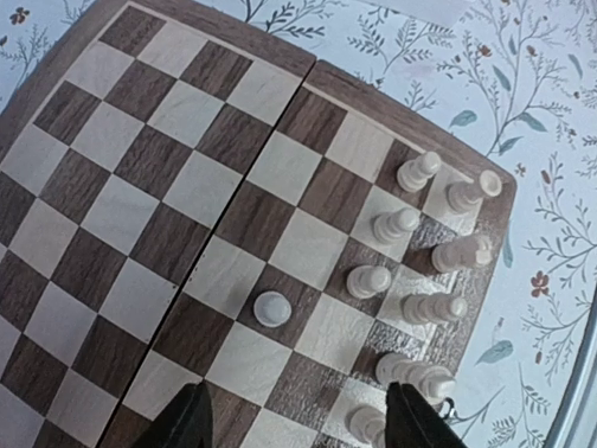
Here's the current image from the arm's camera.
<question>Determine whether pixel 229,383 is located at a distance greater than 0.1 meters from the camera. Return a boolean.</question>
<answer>true</answer>
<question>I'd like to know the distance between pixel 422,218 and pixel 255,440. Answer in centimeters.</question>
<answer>13.8 centimeters</answer>
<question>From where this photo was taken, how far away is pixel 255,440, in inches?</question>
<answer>6.7 inches</answer>
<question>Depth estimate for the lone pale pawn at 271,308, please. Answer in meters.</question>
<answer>0.179 meters</answer>
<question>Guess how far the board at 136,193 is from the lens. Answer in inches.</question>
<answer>7.2 inches</answer>
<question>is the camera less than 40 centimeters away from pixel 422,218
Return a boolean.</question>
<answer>true</answer>
